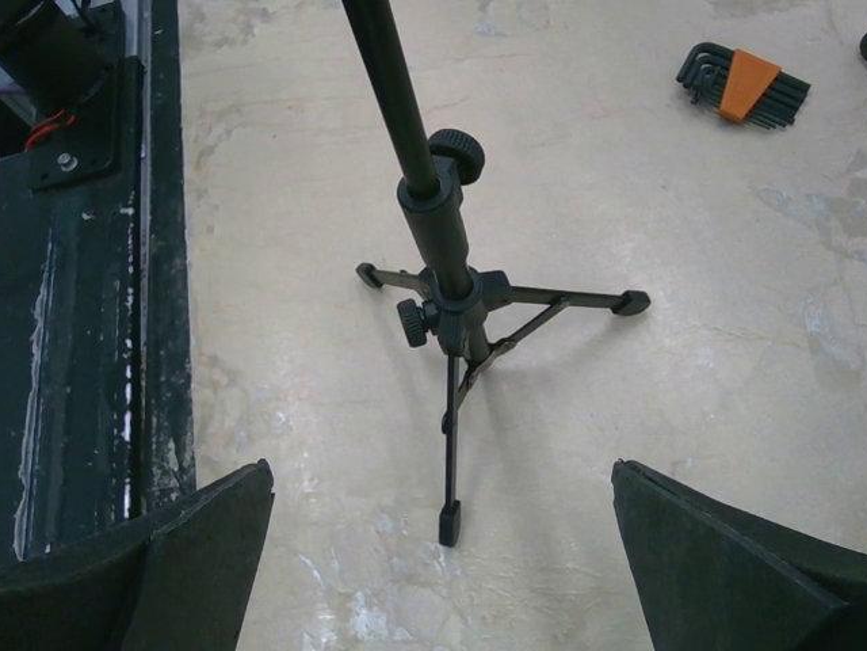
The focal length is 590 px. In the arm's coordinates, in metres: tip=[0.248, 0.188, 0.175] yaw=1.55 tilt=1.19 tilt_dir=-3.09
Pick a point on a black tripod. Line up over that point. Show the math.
Black tripod: pixel (462, 292)
Where the gripper would land: (497, 547)
Offset right in the picture ~ -0.002 m
Offset up in the picture ~ 0.089 m
Picture right, in the arm's axes = (cos(yaw), sin(yaw)) = (cos(1.55), sin(1.55)) = (0.021, 1.000)
Picture up, in the arm's axes = (-sin(yaw), cos(yaw)) = (-1.000, 0.021)
Move = offset right * picture right + offset up * picture up = -0.002 * (0.021, 1.000) + 0.089 * (-1.000, 0.021) = (-0.089, 0.000) m
New position = tip + move = (0.248, 0.188) + (-0.089, 0.000) = (0.159, 0.188) m
Distance to move = sqrt((-0.089)**2 + 0.000**2) = 0.089 m
Lined up before moving (within 0.02 m)? 0.089 >= 0.02, so no
